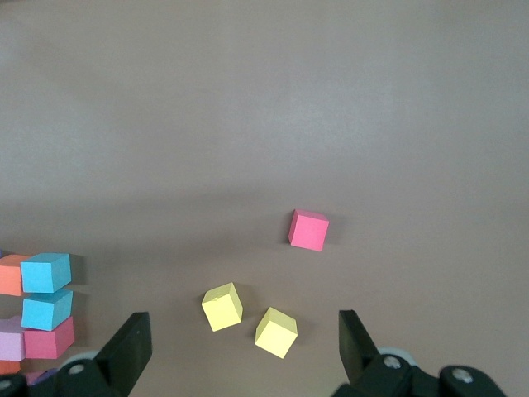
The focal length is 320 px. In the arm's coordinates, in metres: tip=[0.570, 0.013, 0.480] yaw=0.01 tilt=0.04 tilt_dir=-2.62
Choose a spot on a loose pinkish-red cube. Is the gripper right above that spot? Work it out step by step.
Loose pinkish-red cube: pixel (308, 230)
Where the gripper would land: (266, 197)
Offset right in the picture: about 0.078 m
Offset up in the picture: about -0.055 m
Picture right, in the arm's axes = (cos(yaw), sin(yaw)) = (cos(0.01), sin(0.01)) = (1.000, 0.010)
Picture up, in the arm's axes = (-sin(yaw), cos(yaw)) = (-0.010, 1.000)
Move = offset right * picture right + offset up * picture up = 0.078 * (1.000, 0.010) + (-0.055) * (-0.010, 1.000) = (0.079, -0.054) m
New position = tip + move = (0.570, 0.013) + (0.079, -0.054) = (0.649, -0.041) m
Length of the move = sqrt(0.079^2 + (-0.054)^2) = 0.096 m
Lined up (within 0.02 m)? 0.096 >= 0.02, so no
